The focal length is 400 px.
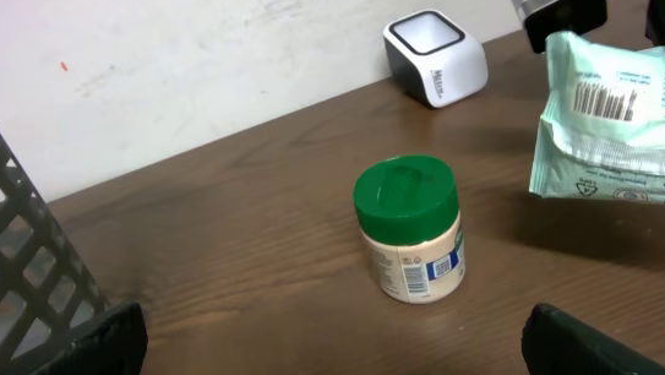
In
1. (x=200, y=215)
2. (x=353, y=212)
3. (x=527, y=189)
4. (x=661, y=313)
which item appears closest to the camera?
(x=661, y=313)

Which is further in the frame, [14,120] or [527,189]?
[14,120]

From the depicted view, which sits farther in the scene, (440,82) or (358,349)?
(440,82)

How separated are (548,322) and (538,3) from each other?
191mm

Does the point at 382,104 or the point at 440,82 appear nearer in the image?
the point at 440,82

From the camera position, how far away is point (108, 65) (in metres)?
0.516

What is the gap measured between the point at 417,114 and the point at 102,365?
466 millimetres

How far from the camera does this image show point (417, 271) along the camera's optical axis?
0.256 m

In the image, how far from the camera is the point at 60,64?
1.649ft

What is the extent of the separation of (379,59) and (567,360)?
0.568 metres

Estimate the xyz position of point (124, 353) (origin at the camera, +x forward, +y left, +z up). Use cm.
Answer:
(9.0, 4.7, -3.8)

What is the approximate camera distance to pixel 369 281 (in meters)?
0.309

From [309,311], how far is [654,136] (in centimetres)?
23.5

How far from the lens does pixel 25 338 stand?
213mm

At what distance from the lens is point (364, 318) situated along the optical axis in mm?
283

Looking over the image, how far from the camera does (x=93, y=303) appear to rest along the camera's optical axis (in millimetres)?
261

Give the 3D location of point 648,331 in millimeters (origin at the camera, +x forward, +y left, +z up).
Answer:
(225, -180, -82)

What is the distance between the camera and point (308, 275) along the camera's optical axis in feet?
1.089

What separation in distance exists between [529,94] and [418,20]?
0.170 meters

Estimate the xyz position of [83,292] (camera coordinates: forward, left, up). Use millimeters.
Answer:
(252, 159, -67)

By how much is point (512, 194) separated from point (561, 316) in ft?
0.925

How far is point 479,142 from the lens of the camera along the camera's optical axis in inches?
16.44

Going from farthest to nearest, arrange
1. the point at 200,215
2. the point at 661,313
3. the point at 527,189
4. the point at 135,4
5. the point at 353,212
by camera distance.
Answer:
the point at 135,4, the point at 200,215, the point at 353,212, the point at 527,189, the point at 661,313
